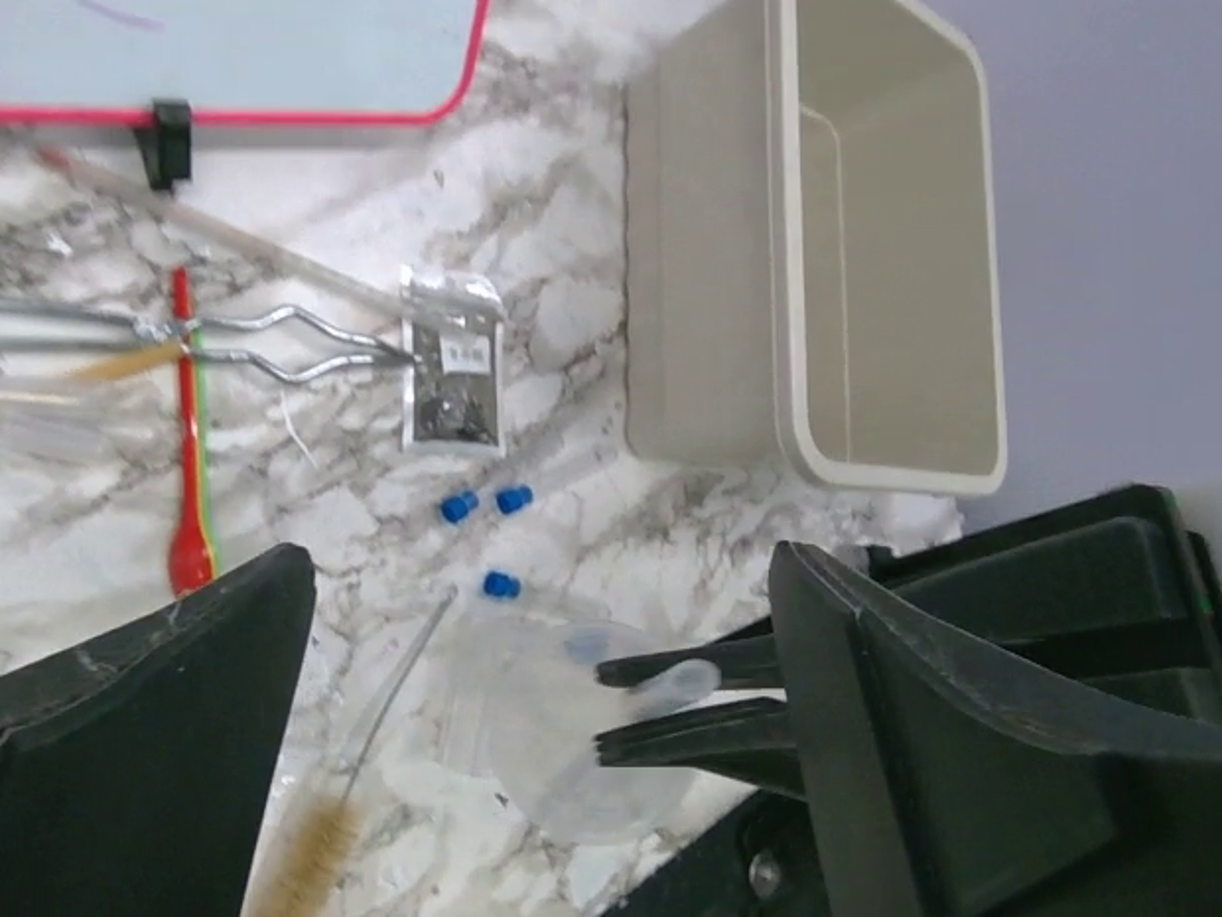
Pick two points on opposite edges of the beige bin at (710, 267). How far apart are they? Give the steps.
Actual size ~ 23.4 cm
Edges: (625, 233), (994, 233)
Size in the image = 994 - 625 = 369 px
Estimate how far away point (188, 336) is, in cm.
35.9
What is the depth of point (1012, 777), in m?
0.069
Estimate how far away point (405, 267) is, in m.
0.434
